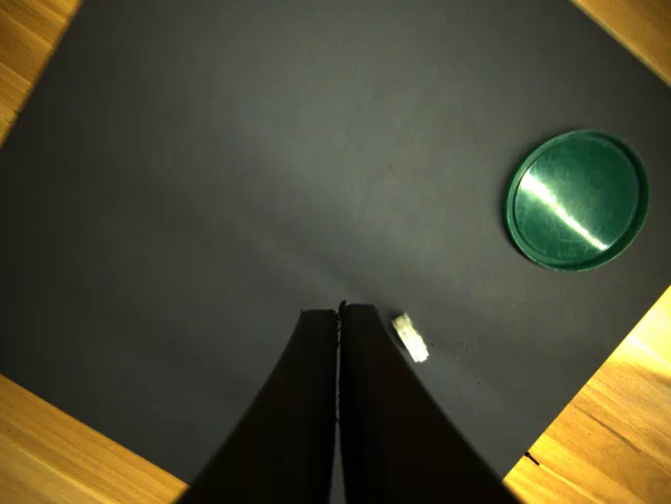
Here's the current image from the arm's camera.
Prompt: With zero at the image's left edge, would a horizontal ruler reading at the green lid exceed one at the white terminal?
Response: Yes.

Prompt: Which arrow key, left or right, moves a cursor on this image from the green lid toward the white terminal?
Response: Left.

